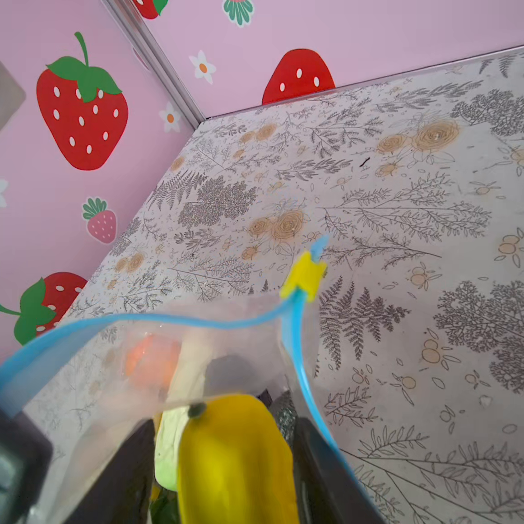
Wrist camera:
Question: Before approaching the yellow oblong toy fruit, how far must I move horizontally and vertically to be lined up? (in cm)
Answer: 0 centimetres to the right and 1 centimetre down

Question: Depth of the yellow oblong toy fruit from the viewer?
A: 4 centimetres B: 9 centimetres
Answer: B

